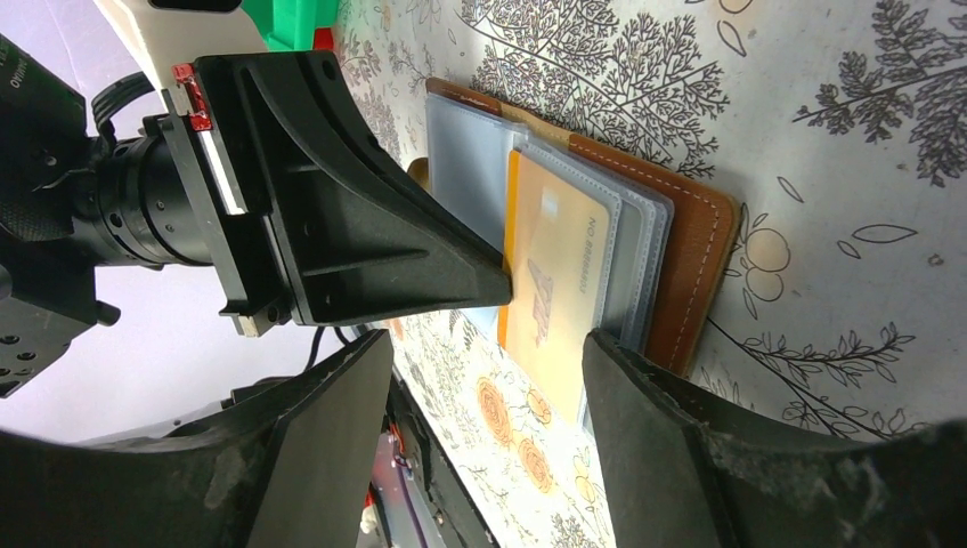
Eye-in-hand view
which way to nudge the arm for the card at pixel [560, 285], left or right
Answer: Right
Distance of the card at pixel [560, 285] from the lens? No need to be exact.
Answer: 6 in
